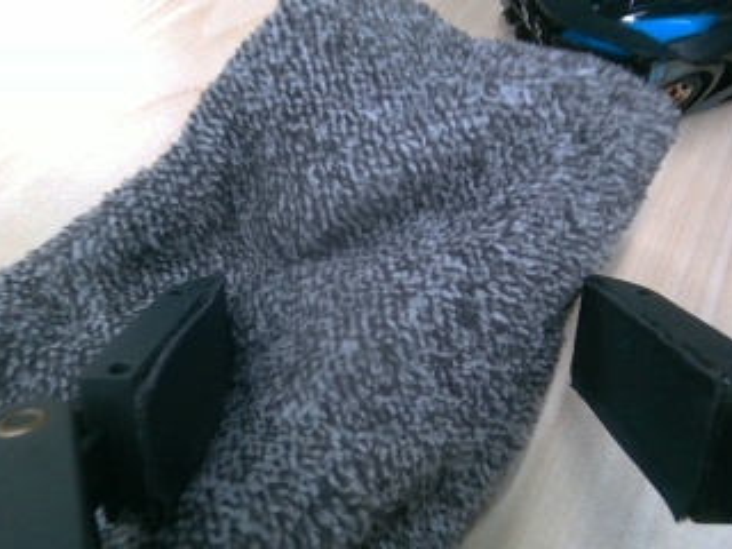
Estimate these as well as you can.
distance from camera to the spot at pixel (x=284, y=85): 10 cm
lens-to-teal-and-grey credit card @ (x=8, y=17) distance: not found
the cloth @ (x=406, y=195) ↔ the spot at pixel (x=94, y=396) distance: 6 cm
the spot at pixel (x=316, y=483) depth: 7 cm
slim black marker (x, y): no slim black marker visible
